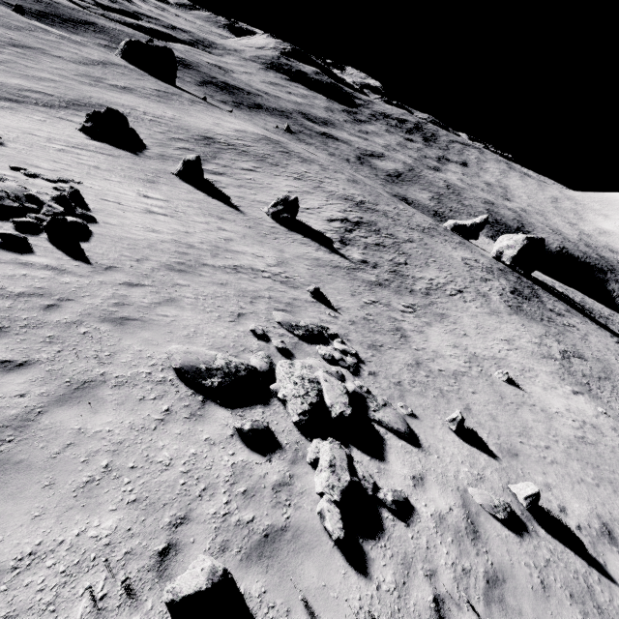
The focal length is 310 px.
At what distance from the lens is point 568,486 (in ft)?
32.3

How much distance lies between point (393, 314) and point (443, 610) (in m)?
14.7

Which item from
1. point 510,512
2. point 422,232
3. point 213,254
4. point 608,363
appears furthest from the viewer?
point 422,232

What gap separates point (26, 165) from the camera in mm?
16078

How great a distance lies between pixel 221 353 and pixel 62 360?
3.15m

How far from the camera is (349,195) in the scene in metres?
43.3

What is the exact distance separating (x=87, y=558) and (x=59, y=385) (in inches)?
114

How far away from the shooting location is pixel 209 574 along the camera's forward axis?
366 cm

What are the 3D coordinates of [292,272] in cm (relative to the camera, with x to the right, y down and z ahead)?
(-95, -209, 1738)

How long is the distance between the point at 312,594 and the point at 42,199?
47.9 ft

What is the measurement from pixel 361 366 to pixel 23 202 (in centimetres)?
1303

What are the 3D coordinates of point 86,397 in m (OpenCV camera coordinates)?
(-3.80, 1.51, 5.28)

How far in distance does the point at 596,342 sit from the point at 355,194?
33.4 metres

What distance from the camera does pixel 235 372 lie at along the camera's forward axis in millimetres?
7129

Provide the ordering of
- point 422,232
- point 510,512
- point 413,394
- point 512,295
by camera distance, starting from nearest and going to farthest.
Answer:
point 510,512
point 413,394
point 512,295
point 422,232

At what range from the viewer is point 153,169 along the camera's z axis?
25625mm

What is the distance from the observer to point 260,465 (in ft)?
18.1

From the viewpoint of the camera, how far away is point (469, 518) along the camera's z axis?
21.6 feet

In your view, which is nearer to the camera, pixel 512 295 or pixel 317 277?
pixel 317 277

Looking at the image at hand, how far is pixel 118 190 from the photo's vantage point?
17.9 m

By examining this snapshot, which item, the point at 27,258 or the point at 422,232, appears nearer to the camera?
the point at 27,258

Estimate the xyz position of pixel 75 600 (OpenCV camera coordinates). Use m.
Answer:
(-2.45, 3.04, 3.24)

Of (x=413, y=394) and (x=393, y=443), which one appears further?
(x=413, y=394)
